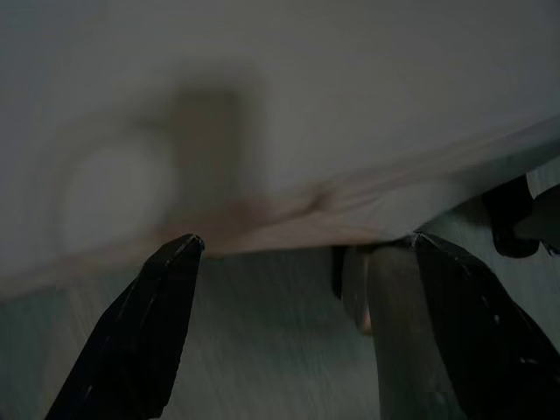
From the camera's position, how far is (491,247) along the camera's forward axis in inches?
23.93

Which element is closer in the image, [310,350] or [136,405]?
[136,405]

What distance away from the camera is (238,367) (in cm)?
62.7

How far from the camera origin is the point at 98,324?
7.2 centimetres

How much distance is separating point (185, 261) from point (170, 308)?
1.4 cm

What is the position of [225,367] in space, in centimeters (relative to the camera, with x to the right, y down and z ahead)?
(-10.2, 28.1, 62.8)

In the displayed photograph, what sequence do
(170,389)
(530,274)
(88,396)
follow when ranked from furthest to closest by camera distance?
1. (530,274)
2. (170,389)
3. (88,396)

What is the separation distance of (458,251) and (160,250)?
0.246 ft

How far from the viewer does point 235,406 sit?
0.631 m

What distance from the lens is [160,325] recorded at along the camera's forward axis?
7.7 cm

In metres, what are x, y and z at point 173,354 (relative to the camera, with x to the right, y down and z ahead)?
(-0.027, 0.036, 0.089)

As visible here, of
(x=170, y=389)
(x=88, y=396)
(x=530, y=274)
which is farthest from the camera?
(x=530, y=274)

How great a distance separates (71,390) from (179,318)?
3.2cm

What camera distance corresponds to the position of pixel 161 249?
9.3 centimetres

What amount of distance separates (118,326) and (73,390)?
0.041ft

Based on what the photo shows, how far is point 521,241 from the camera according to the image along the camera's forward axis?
57.6cm

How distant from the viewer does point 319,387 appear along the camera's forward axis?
24.77 inches

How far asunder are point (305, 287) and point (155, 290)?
1.817 feet

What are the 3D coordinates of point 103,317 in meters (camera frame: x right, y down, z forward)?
(-0.037, 0.022, 0.073)

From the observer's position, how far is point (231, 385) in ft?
2.065

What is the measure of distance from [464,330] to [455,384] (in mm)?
12

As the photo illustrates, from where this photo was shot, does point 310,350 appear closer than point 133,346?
No

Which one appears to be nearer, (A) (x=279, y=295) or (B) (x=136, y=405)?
(B) (x=136, y=405)
